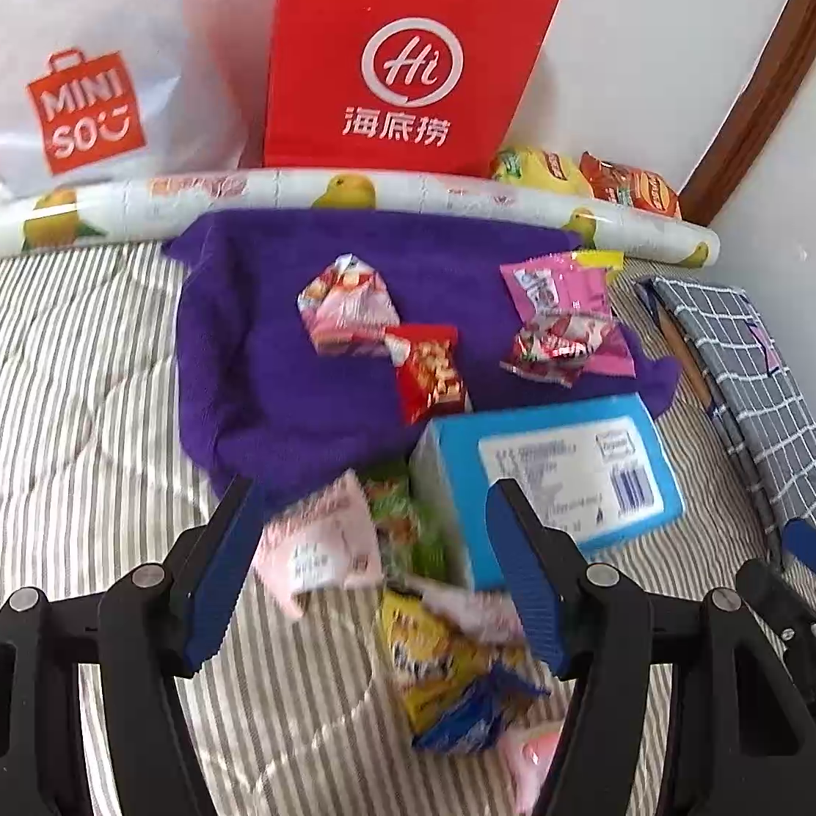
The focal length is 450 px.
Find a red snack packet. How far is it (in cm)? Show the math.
Pixel: (420, 354)
Edge pixels: (396, 376), (454, 361)
Apparent size = sqrt((454 - 396)**2 + (376 - 361)**2) = 60 px
Physical size ~ 3.7 cm
Distance = focal length * physical size / apparent size = 450 * 3.7 / 60 = 27.8 cm
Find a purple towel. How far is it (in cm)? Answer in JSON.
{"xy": [278, 413], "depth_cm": 27.0}
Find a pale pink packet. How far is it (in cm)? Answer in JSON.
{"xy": [323, 542], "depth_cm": 19.9}
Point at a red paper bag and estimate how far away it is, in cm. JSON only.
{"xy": [404, 39], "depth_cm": 28.5}
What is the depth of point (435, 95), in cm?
33.3
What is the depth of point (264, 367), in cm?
28.6
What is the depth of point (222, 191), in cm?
31.5
